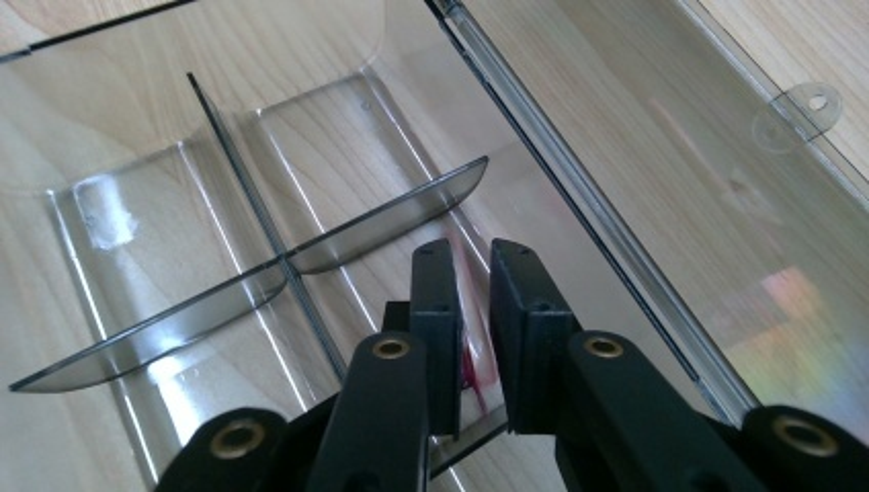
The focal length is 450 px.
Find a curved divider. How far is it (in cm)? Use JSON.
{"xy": [390, 216], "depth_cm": 12.0}
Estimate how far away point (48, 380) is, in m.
0.096
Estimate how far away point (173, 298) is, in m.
0.126
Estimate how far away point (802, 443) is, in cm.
5.2
